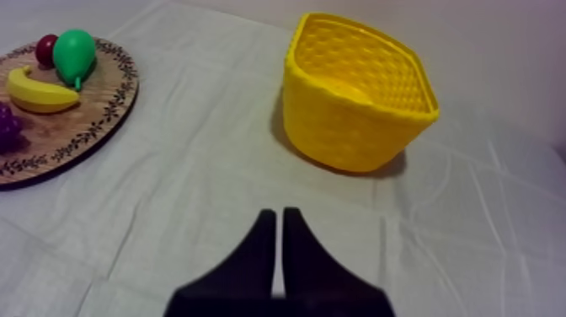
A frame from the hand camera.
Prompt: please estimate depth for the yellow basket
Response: Its depth is about 30.5 centimeters.

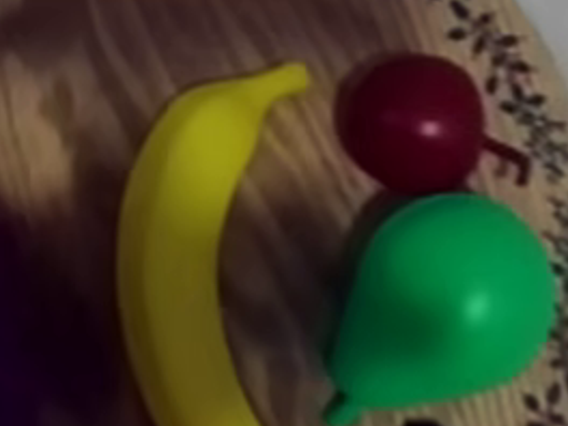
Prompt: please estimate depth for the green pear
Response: Its depth is about 24.2 centimeters.

